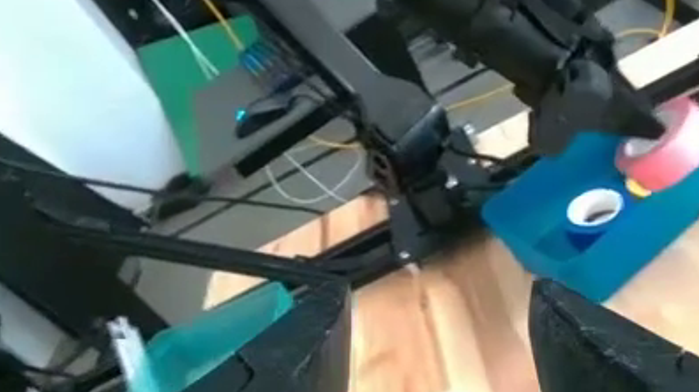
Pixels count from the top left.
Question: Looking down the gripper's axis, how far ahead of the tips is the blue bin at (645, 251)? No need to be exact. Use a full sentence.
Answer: The fingertips would draw level with the blue bin at (645, 251) after a forward move of 0.32 m.

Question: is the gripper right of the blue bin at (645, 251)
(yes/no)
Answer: no

